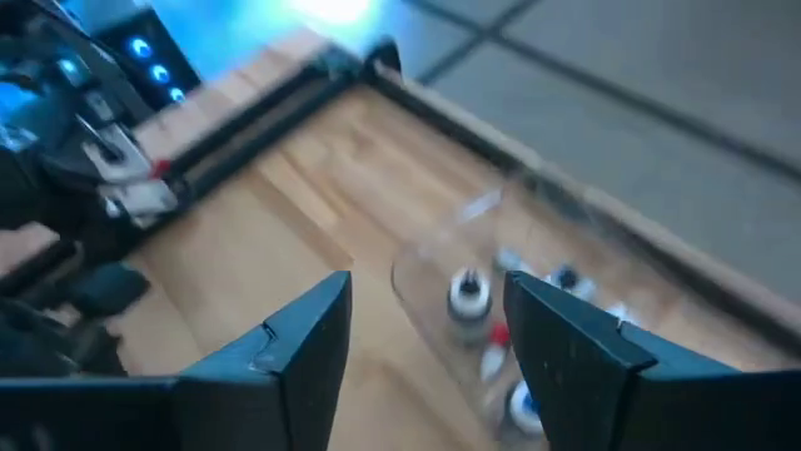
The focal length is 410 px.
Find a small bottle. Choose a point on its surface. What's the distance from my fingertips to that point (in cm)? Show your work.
Where the fingertips would meet: pixel (439, 294), depth ≈ 10.9 cm
Small bottle: pixel (468, 293), depth ≈ 29.3 cm
Ahead = object depth - fingertip depth = 29.3 - 10.9 = 18.4 cm
Right of the fingertips ≈ 3.9 cm
Down from the fingertips ≈ 3.1 cm
Distance = √(ahead² + right² + down²) = √(18.4² + 3.9² + 3.1²) = 19.1 cm
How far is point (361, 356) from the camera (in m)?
0.374
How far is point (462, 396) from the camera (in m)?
0.345
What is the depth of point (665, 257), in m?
0.369
